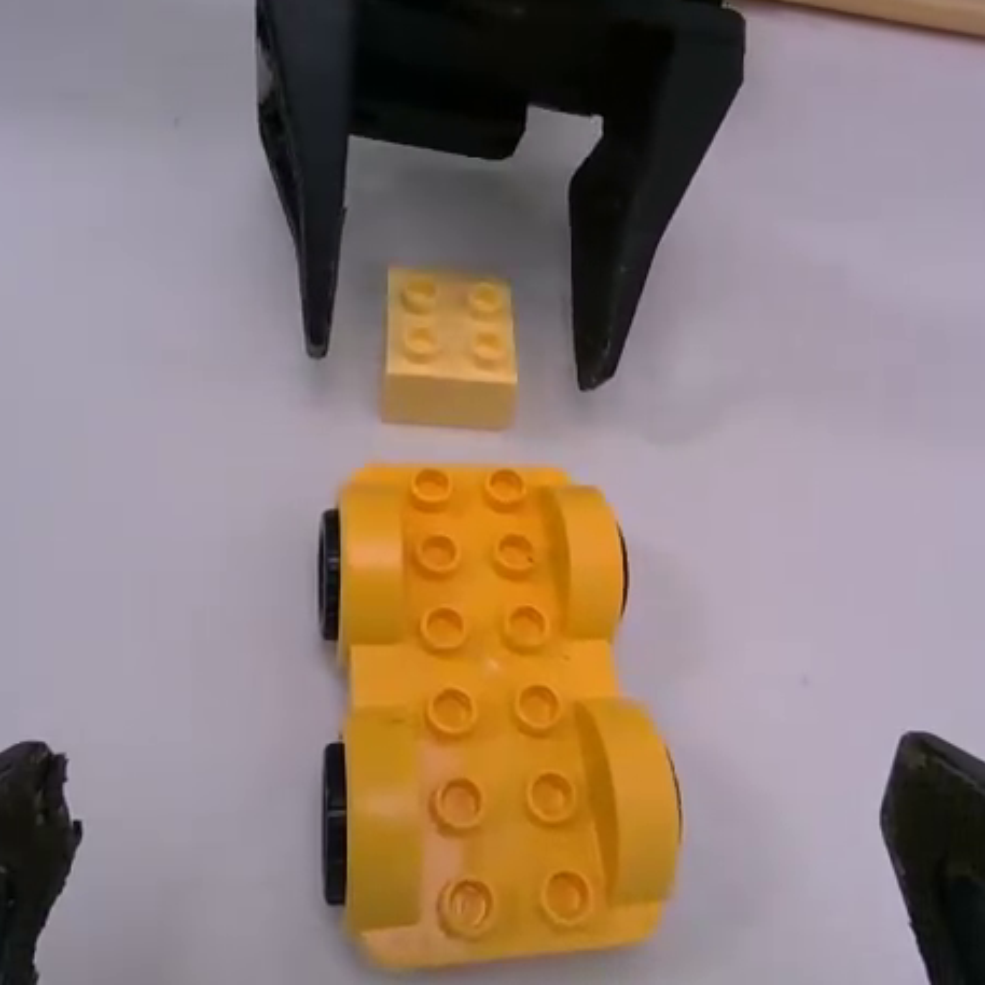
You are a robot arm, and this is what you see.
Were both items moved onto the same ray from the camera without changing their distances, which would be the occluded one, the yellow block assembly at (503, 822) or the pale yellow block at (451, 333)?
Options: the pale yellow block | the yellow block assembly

the pale yellow block

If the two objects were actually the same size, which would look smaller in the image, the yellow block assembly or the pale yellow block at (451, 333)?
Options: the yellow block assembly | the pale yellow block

the pale yellow block

